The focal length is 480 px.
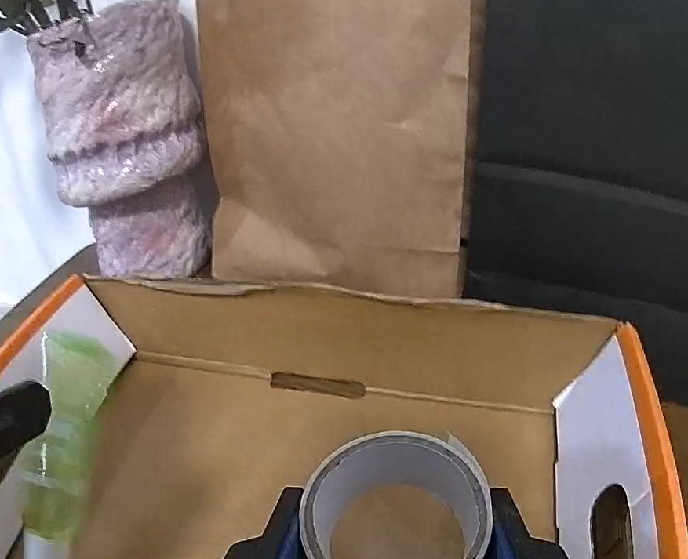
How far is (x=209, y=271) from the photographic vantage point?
1.341 feet

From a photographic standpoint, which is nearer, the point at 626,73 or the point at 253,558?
the point at 253,558

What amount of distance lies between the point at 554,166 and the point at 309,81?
0.160 m

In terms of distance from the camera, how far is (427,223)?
298mm

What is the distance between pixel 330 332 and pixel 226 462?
89 millimetres

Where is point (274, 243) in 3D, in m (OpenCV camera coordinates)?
(-0.052, -0.027, 0.354)

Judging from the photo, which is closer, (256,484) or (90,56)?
(256,484)

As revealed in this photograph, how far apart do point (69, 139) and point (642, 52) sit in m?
0.350

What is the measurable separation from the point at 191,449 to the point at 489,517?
0.642ft

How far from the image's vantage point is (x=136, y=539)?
0.196 m

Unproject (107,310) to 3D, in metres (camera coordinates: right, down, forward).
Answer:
(-0.158, 0.015, 0.295)

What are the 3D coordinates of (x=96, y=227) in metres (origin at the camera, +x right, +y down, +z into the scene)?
(-0.205, -0.051, 0.362)

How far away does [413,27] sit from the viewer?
252mm

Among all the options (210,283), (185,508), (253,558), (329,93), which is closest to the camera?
(253,558)

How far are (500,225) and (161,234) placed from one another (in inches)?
10.21

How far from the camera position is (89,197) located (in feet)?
1.050

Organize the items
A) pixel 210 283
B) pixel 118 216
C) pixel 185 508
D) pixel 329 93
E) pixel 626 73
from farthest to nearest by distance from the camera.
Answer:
pixel 118 216, pixel 329 93, pixel 210 283, pixel 185 508, pixel 626 73

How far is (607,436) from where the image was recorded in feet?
0.576

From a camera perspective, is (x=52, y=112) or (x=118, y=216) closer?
(x=52, y=112)

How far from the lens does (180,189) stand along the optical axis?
14.60 inches

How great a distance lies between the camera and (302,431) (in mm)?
248

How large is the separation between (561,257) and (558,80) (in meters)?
0.094

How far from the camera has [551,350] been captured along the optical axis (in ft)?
0.723
